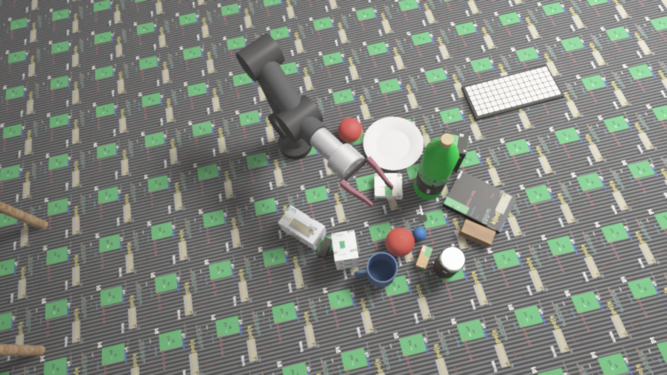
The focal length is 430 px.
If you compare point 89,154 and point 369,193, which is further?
point 89,154

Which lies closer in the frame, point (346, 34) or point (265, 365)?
point (265, 365)

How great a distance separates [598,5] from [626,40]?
0.555ft

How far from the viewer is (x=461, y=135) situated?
1.244 meters

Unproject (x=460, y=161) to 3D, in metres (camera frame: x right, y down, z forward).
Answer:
(0.374, -0.076, 1.271)

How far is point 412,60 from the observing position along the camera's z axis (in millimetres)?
1503

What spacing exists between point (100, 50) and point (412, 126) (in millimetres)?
1182

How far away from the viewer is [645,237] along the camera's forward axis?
123.3cm

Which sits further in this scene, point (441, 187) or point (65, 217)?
point (65, 217)

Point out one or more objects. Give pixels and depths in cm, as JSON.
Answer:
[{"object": "plate", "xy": [393, 143], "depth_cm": 138.6}, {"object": "block", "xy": [476, 233], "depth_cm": 122.8}, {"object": "box", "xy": [345, 250], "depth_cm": 114.0}, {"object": "ball", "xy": [419, 234], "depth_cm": 123.6}]

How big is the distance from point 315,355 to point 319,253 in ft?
0.907

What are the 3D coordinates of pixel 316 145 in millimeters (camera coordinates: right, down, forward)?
(-40, -101, 1031)

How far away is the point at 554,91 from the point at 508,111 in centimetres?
16.5

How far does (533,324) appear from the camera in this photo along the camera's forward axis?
1.167 meters

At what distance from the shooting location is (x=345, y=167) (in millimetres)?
980

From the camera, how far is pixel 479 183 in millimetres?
1296

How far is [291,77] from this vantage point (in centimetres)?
150.8

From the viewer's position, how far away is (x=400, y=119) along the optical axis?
1.404 meters
